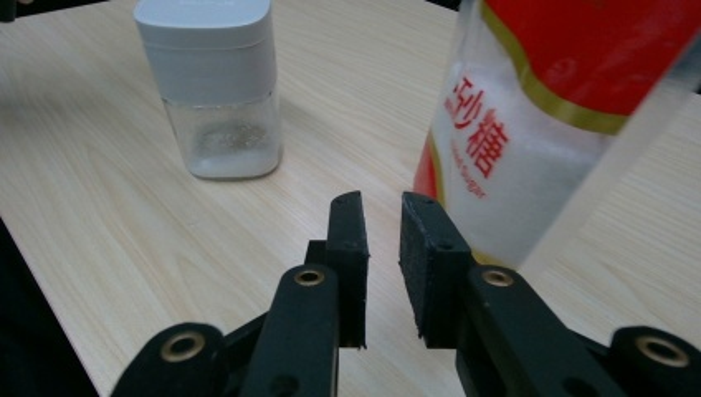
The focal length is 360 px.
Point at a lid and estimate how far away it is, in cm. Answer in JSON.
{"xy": [181, 23], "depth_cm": 19.3}
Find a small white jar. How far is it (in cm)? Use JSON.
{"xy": [205, 37], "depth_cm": 19.6}
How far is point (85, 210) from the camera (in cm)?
24.4
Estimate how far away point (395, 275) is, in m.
0.225
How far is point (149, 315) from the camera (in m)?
0.197
